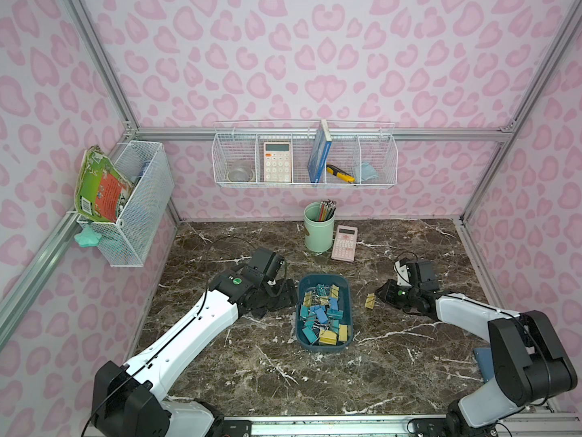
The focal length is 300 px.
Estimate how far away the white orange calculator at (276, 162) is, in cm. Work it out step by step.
Edges: (276, 141), (276, 182)
True span ≈ 12.7 cm
Span in pixels = 182 - 141 = 41 px
Depth = focal length * true span / span in pixels = 300 * 12.7 / 41 = 92.9 cm
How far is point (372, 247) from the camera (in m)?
1.143
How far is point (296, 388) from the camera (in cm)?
82.8
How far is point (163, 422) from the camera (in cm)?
44.0
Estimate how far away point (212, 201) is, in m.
1.206
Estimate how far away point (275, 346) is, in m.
0.901
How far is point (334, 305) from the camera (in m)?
0.950
